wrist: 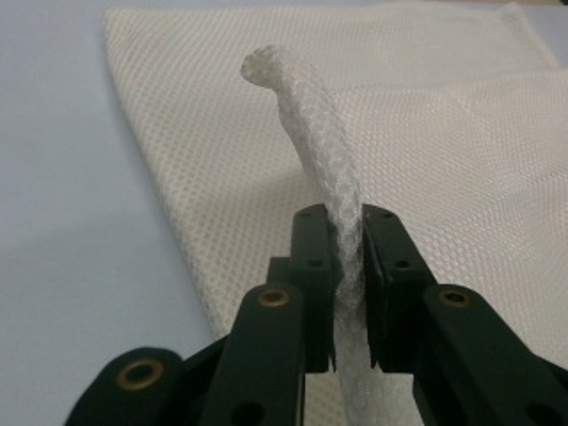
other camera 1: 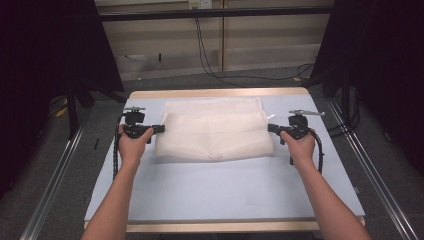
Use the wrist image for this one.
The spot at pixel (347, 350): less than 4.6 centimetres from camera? no
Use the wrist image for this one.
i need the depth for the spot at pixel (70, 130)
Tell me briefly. Depth: 19.0 centimetres.
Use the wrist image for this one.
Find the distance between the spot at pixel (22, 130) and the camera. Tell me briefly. About 18.4 centimetres.
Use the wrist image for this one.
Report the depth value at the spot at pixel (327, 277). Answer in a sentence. The spot at pixel (327, 277) sits about 7.8 centimetres away.
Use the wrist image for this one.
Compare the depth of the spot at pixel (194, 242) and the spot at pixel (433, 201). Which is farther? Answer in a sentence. The spot at pixel (433, 201) sits farther back.
